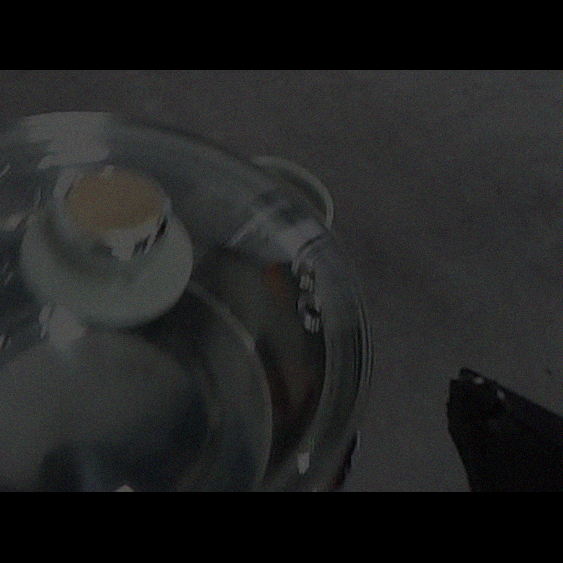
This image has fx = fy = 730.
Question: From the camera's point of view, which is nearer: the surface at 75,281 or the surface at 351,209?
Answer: the surface at 75,281

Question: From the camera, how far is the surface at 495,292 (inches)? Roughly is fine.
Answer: 23 inches

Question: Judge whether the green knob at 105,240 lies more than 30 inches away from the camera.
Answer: no

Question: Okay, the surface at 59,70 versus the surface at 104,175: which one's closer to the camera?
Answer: the surface at 104,175

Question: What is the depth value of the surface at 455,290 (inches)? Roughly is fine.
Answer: 22 inches

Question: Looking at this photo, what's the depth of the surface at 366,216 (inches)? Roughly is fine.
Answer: 24 inches

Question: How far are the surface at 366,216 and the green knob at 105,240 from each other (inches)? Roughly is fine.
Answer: 14 inches

